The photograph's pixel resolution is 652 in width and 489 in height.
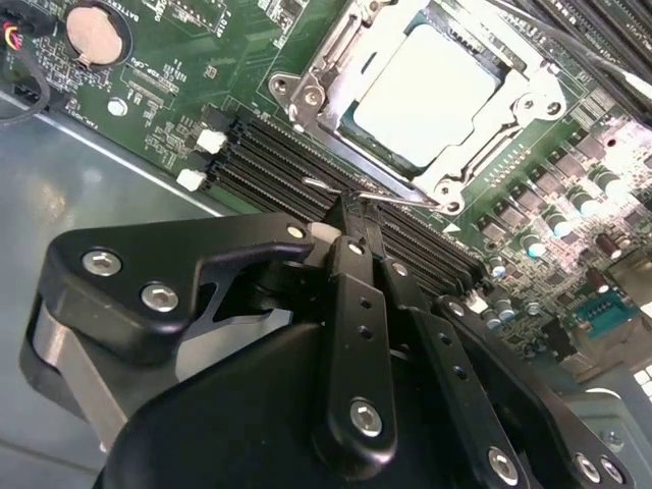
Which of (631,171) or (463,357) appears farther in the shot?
(631,171)

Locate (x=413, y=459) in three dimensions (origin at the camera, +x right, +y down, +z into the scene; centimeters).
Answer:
(1.5, 3.6, 6.7)

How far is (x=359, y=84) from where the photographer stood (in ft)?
0.496

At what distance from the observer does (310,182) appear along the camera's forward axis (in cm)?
18.2

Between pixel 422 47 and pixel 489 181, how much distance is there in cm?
6.8

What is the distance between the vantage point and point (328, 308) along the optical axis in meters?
0.091

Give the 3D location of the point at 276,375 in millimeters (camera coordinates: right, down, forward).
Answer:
(-8, 23, 71)

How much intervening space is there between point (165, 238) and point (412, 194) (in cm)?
12.5

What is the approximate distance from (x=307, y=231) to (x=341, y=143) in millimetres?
68

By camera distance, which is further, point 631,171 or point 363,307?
point 631,171

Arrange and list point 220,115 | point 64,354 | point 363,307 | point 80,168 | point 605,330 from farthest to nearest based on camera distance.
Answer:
point 605,330
point 80,168
point 220,115
point 363,307
point 64,354

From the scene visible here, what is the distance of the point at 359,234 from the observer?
0.133 m

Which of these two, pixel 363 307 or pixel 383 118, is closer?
pixel 363 307

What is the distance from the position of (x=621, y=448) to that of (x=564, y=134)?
5.37 inches

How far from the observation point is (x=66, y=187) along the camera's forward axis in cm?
18.1

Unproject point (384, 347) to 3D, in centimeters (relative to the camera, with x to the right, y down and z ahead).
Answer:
(1.2, 2.1, 8.1)

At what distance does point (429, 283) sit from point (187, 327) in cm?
16.2

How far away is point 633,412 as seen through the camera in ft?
0.615

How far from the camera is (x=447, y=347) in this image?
0.090 m

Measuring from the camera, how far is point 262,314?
108 millimetres

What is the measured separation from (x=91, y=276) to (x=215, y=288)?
30 mm

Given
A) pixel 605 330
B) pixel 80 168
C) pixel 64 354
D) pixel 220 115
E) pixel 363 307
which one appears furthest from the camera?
pixel 605 330

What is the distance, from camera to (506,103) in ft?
0.502
